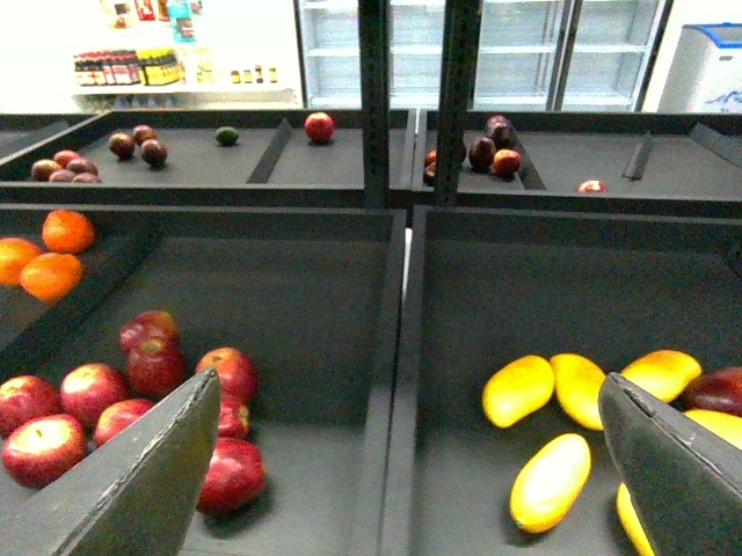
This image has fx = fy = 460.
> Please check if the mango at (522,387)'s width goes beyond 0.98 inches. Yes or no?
Yes.
